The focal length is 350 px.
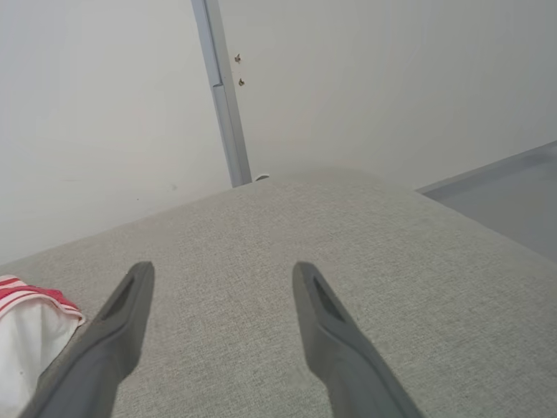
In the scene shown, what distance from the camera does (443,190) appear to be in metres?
0.941

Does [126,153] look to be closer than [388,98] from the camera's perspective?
Yes

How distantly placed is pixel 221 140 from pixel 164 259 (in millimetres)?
341

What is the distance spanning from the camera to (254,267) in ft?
0.936

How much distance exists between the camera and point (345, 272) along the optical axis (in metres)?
0.273

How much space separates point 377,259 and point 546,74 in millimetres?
895

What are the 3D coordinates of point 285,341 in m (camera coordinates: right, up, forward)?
(0.004, -0.081, 0.217)

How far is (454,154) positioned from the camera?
90.0 cm

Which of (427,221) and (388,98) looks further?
(388,98)

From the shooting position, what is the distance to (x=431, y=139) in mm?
855

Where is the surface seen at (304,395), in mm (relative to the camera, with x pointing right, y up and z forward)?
(14, -98, 184)

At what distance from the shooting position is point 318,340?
0.280 ft

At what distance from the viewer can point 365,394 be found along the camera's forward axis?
0.068 metres

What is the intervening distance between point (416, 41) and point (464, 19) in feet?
0.370

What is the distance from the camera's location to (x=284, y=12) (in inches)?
24.43

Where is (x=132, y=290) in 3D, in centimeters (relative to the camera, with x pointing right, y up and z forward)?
(-3.8, -2.1, 8.8)

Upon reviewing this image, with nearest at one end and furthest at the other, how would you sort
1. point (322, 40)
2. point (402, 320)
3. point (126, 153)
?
point (402, 320), point (126, 153), point (322, 40)

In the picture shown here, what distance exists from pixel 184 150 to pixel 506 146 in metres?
0.792

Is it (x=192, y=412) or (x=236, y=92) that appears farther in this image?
(x=236, y=92)

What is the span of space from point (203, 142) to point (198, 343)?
430 mm

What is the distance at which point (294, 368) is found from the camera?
0.199 m

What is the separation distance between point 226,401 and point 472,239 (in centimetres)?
22.2

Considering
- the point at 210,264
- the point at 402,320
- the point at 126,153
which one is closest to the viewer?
the point at 402,320
